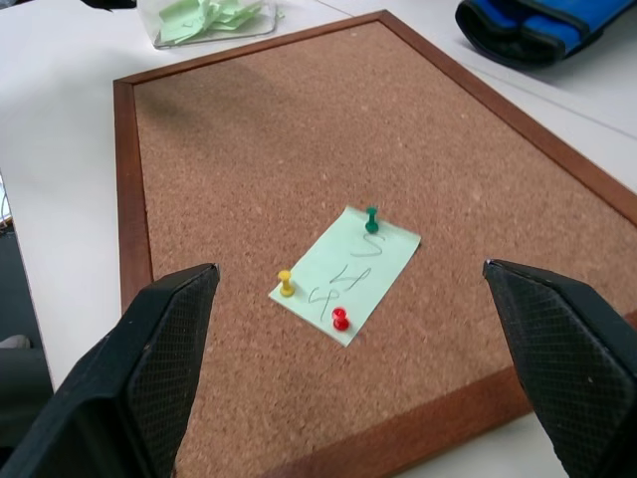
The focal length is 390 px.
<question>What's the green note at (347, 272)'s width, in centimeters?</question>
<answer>approx. 4.9 cm</answer>
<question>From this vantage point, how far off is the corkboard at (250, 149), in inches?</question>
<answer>approx. 11.2 in</answer>
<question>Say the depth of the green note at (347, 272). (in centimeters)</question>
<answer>approx. 20.9 cm</answer>
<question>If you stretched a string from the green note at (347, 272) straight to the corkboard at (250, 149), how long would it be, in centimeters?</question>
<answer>approx. 12.9 cm</answer>
